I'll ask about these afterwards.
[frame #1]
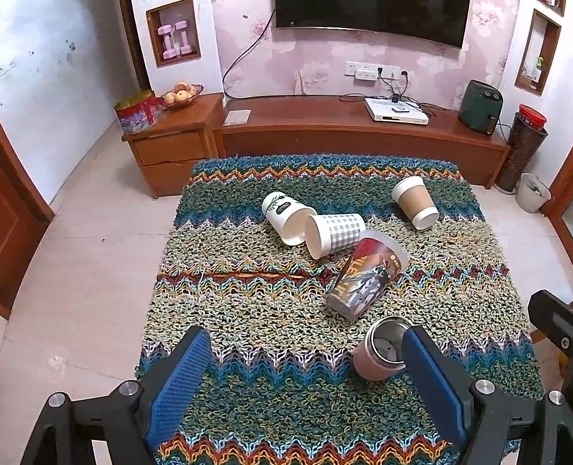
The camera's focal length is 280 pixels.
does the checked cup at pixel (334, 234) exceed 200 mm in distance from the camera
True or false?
true

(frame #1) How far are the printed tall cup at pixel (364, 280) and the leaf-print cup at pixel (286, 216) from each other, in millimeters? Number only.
155

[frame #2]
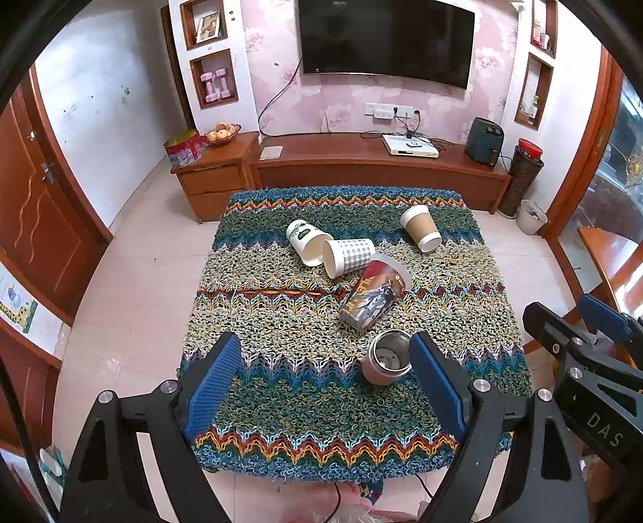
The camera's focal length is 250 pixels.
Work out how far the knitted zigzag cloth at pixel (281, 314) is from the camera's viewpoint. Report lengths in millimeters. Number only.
429

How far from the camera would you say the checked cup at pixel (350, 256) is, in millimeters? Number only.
429

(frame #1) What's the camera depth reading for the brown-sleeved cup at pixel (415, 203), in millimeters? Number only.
465

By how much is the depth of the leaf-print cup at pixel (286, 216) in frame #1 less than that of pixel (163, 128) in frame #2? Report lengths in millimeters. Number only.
1584

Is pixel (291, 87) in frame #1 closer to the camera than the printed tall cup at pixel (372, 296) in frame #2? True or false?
false

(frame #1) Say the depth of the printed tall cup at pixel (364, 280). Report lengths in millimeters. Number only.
359

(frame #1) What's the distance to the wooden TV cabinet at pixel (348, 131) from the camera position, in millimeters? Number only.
1341

